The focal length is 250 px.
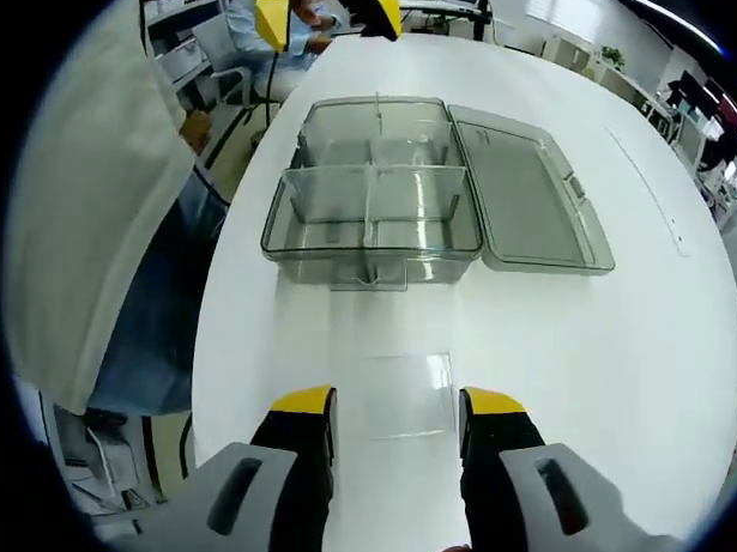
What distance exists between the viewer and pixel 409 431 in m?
0.123

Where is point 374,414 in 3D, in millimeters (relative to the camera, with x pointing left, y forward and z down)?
(-2, 129, 79)

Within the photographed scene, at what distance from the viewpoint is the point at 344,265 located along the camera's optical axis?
123 millimetres

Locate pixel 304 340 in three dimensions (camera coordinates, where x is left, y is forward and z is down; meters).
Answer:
(0.040, 0.151, 0.040)

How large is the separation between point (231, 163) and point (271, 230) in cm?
172.1

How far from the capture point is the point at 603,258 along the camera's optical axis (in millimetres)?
129

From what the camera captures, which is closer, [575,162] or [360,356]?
[360,356]

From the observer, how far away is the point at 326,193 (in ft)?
0.519

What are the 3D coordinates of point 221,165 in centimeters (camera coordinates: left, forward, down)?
(103.4, 141.2, -75.5)

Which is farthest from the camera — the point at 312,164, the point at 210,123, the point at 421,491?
the point at 210,123

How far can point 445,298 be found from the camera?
155 mm

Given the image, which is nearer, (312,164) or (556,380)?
(556,380)

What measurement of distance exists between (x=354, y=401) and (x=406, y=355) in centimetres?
4.2

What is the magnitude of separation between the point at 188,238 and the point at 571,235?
408 millimetres

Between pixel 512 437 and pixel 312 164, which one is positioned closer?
pixel 512 437

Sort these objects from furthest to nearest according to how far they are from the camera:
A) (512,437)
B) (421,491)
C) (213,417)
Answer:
(213,417) → (421,491) → (512,437)

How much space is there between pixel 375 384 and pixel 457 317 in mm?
64

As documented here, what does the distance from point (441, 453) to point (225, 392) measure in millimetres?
143

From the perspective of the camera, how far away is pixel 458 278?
0.500 ft

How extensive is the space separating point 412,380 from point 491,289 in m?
0.079

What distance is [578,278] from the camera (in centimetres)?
15.1

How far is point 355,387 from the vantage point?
0.137m

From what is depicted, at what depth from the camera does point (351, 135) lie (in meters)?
0.221
